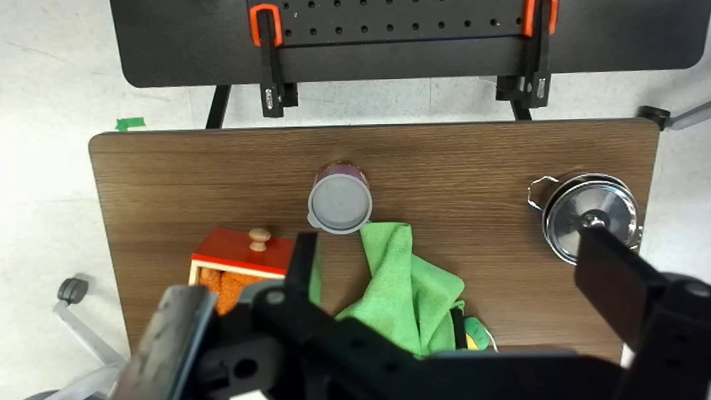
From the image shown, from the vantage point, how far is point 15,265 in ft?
4.503

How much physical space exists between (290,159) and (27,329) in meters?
1.339

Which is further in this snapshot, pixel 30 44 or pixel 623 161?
pixel 30 44

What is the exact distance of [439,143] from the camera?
0.533 meters

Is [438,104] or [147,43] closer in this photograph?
[147,43]

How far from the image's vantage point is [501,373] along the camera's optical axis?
3.58 inches

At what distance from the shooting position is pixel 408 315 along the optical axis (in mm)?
560

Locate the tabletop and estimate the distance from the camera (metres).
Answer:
(214, 181), 0.544 metres

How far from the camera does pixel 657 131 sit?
51.7 centimetres

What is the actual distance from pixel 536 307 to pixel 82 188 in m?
1.196

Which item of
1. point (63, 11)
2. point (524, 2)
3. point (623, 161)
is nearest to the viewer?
point (524, 2)

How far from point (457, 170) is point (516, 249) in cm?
12.6

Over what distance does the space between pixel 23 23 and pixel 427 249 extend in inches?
45.48

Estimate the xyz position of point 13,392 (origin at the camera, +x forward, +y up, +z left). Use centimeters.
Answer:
(151.2, -59.4, 105.2)

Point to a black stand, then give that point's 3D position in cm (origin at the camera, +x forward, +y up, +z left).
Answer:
(408, 64), at (50.1, 14.4, -5.7)

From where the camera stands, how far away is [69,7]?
114.2cm

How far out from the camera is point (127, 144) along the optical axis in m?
0.534

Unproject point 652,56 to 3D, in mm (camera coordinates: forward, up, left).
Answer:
(496, 153, -317)

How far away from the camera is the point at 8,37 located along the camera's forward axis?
116.6 centimetres
